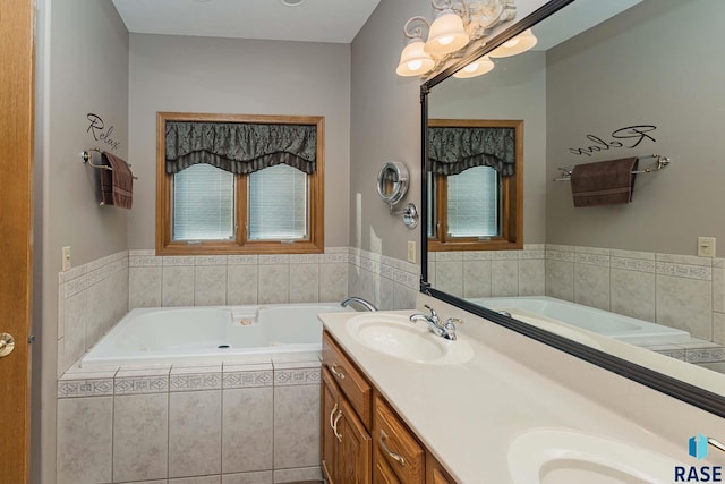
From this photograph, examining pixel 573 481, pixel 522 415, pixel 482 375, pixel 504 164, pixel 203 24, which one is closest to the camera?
pixel 573 481

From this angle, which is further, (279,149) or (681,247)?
(279,149)

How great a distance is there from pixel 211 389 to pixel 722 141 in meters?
2.16

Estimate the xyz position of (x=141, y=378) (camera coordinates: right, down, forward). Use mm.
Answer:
(-1081, 664, 2043)

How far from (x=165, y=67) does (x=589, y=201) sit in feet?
10.7

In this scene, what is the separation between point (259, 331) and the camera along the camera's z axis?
323 centimetres

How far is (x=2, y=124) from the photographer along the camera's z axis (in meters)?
1.37

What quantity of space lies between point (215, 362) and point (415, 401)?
1.45m

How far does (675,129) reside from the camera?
2.93 ft

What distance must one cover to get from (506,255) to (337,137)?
232 cm

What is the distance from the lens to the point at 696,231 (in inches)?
33.4

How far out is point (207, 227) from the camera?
3.45 m

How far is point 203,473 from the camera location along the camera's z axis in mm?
2115

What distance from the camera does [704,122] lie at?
2.76 feet

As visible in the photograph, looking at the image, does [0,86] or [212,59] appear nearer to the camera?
[0,86]

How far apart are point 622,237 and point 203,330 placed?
2.94 m

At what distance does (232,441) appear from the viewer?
2.13 metres

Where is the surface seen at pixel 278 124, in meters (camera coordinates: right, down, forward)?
(-0.69, -0.97, 3.44)

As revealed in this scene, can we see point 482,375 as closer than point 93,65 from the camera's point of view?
Yes

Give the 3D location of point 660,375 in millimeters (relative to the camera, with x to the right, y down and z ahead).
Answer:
(634, 284, 889)

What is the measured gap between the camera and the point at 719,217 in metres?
0.81

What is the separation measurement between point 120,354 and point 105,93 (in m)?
1.63

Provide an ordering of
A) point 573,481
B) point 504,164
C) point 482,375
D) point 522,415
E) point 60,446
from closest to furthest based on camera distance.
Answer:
point 573,481 → point 522,415 → point 482,375 → point 504,164 → point 60,446
